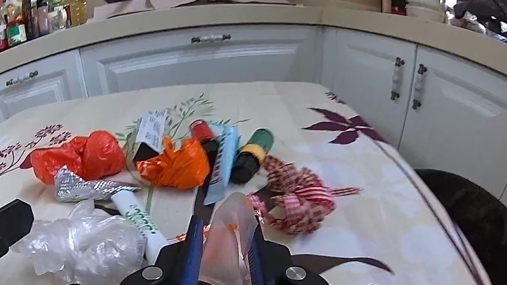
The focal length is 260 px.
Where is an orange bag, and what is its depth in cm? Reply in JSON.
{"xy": [183, 167], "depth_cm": 21.1}
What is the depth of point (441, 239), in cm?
14.4
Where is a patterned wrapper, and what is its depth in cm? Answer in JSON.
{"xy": [70, 186], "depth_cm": 20.6}
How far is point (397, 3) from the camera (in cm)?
75.8
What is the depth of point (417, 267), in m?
0.131
